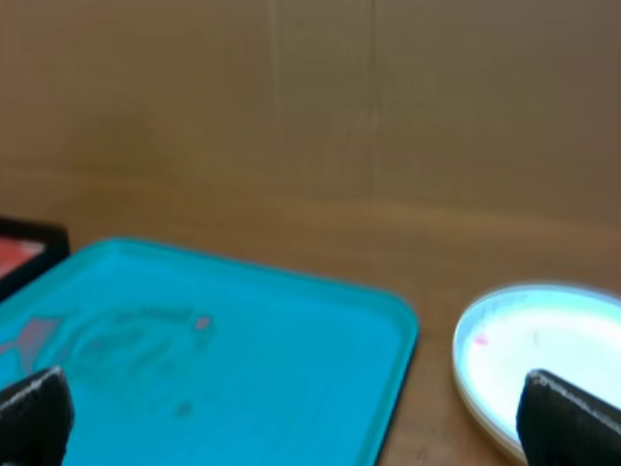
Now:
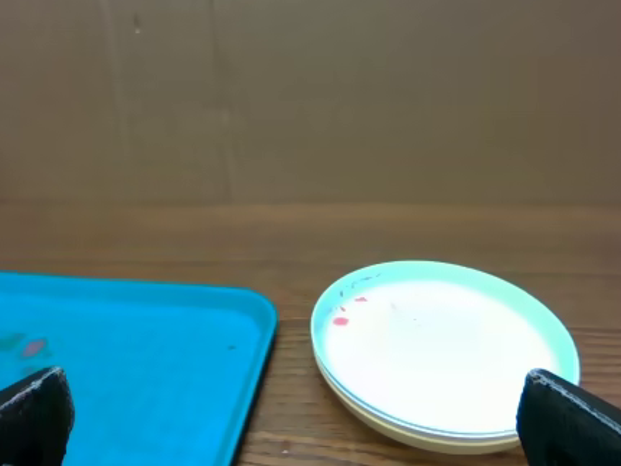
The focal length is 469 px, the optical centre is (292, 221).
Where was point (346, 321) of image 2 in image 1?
[487, 340]
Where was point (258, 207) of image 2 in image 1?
[398, 206]
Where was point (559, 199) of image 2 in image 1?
out of view
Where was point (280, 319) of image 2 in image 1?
[421, 328]
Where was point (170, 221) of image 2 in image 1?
[314, 213]
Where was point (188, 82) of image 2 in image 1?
[342, 83]
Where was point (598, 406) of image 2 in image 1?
on the gripper
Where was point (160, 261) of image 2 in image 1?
[306, 253]
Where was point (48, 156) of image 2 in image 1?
[210, 143]
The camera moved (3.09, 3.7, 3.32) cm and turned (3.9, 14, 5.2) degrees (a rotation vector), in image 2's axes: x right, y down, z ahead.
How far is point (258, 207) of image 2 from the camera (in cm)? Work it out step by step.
Match in image 1: (398, 206)
Lens distortion: small
Without the rotation = (398, 206) rotated by (-3.9, -14, -5.2) degrees = (281, 234)
Shift in y = 234 − 207 = 27 px
Pixels from centre = 234 − 221 = 13 px
Depth = (focal length × move down − pixels from centre × move ahead) / shift = (469 × 3.7 − 13 × 3.32) / 27 = (1735.3 − 43.16) / 27 = 1692.14 / 27 = 62.7 cm
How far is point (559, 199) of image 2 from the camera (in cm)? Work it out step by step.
Match in image 1: out of view, so can't triangulate
Depth by eye ≈ 59.5 cm
